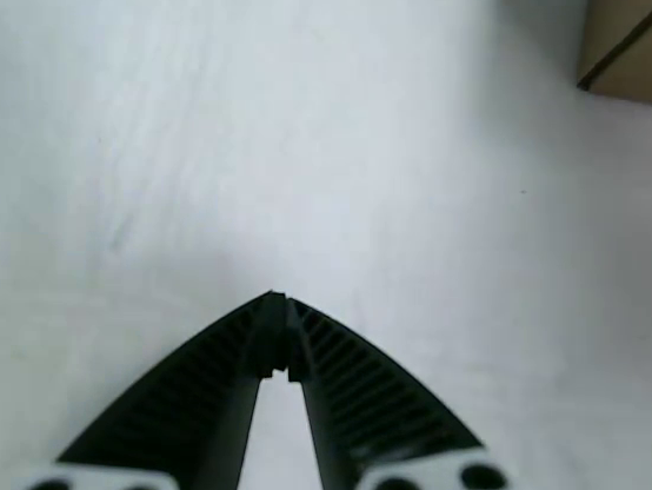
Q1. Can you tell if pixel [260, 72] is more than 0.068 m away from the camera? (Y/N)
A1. Y.

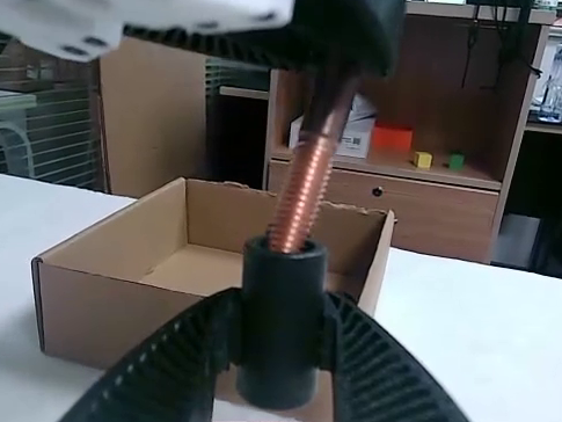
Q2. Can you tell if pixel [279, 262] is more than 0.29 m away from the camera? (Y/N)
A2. N.

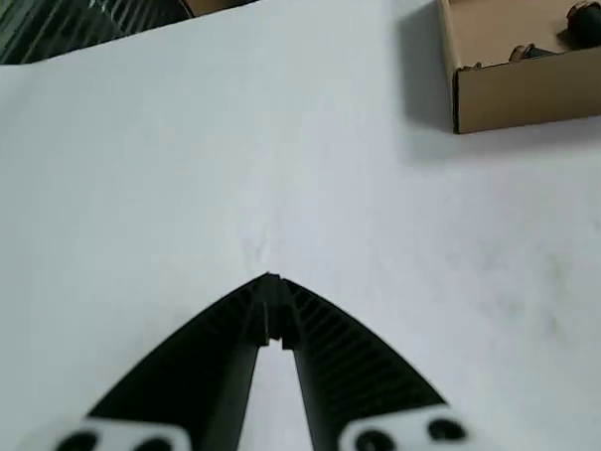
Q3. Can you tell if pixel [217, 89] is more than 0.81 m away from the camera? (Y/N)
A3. N.

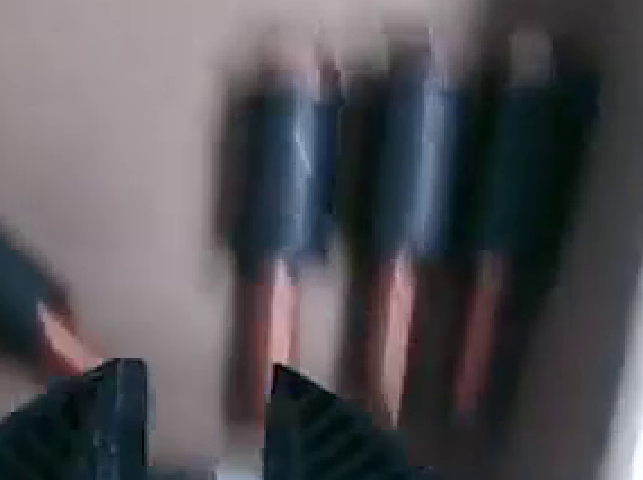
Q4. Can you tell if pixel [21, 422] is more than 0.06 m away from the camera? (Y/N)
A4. Y.

